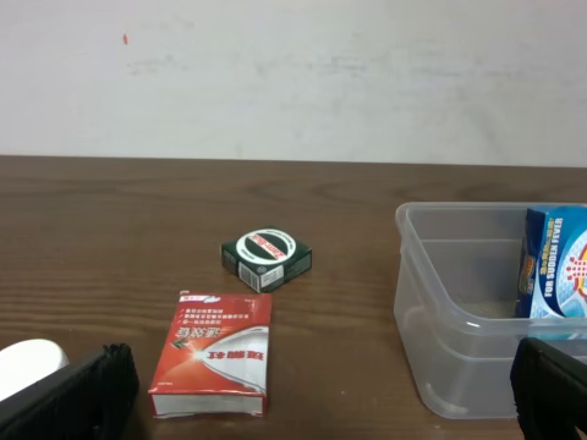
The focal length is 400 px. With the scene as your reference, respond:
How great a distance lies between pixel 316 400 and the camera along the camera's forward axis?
0.271 metres

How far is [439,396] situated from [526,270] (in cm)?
11.7

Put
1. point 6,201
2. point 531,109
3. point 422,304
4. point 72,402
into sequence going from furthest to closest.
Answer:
point 531,109
point 6,201
point 422,304
point 72,402

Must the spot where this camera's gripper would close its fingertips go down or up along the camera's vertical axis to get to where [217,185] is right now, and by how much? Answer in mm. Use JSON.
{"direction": "up", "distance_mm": 81}

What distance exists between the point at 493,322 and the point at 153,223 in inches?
14.57

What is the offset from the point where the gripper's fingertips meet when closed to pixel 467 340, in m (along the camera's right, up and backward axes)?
(0.094, -0.034, -0.122)

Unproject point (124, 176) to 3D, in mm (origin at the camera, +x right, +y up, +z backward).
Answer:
(-232, 60, -560)

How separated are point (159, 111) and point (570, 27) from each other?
1.929 feet

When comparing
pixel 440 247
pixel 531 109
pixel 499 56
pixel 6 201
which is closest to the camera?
pixel 440 247

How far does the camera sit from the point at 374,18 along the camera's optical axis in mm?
520

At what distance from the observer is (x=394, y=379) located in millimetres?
284

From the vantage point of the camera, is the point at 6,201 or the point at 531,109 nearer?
the point at 6,201

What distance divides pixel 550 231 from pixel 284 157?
0.414 metres

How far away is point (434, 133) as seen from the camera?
598 mm

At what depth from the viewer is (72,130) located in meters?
0.599

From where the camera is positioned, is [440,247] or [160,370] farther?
[440,247]

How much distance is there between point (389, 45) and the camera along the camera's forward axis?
0.536 metres

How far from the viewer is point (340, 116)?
585 mm

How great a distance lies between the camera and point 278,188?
53.8 cm

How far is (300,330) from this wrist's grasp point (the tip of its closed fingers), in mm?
236

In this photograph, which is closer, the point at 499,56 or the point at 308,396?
the point at 308,396

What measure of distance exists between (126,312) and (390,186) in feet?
1.215

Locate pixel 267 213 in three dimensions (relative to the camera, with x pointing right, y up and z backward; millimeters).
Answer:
(-31, 8, -483)

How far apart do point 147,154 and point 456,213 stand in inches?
18.79

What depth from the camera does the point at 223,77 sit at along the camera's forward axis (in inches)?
22.04

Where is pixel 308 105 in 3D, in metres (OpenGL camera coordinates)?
(0.023, 0.166, -0.578)

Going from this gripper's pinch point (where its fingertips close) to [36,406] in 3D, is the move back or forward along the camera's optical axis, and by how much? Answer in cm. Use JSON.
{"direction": "back", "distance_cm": 2.9}
